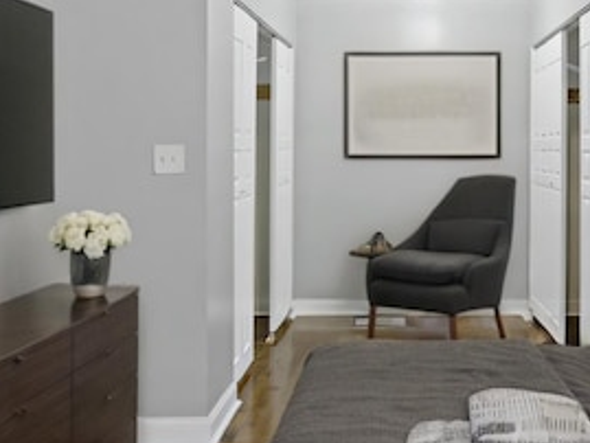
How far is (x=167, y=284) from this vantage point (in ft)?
13.8

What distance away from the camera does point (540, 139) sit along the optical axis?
6.38 metres

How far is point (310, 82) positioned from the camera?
23.0 ft

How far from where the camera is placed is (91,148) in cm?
417

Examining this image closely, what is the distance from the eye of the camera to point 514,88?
6814 millimetres

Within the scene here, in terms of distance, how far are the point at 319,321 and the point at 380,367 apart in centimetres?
394

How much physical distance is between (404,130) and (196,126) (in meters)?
3.09

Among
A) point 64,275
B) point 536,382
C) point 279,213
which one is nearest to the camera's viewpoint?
point 536,382

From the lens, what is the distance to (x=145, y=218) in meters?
4.18

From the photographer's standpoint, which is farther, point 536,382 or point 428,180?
point 428,180

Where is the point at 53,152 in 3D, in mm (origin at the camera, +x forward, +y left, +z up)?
(4000, 995, 296)

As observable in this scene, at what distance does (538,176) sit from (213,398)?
10.5 feet

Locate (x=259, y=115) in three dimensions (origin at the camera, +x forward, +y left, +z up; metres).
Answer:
(6.46, 0.24, 0.75)

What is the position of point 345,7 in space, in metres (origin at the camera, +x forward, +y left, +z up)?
(6.91, -0.38, 1.63)

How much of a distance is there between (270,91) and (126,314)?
284 cm

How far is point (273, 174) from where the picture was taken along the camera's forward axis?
6.21 meters

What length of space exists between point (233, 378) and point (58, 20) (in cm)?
199

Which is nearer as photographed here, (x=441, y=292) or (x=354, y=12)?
(x=441, y=292)

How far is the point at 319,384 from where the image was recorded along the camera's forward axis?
9.39 ft

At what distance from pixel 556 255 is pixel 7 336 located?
3.90 metres

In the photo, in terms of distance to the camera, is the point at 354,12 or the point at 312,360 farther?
the point at 354,12

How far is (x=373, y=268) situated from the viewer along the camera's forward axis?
19.8 ft

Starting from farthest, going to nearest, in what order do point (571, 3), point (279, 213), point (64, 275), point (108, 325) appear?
point (279, 213)
point (571, 3)
point (64, 275)
point (108, 325)
